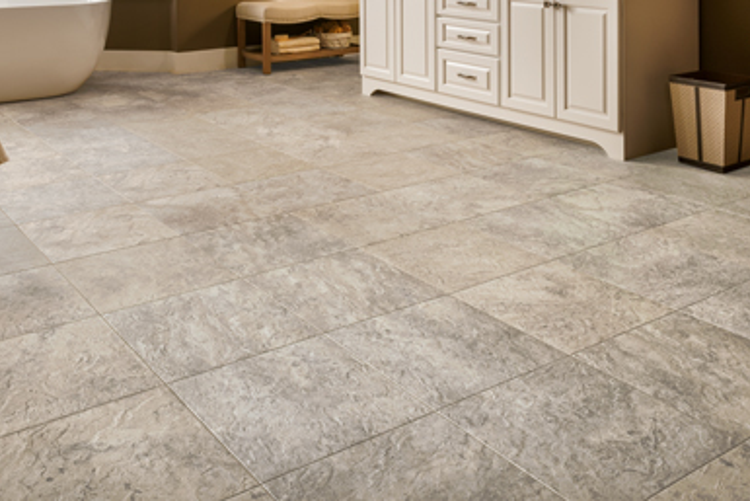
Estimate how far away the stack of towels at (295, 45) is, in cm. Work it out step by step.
Edge pixels: (271, 44), (320, 44)
Physical span ~ 31.5 cm
Span in the image = 320 - 271 = 49 px
Focal length ~ 920 px
Depth = focal length * physical span / span in the image = 920 * 31.5 / 49 = 591.4 cm
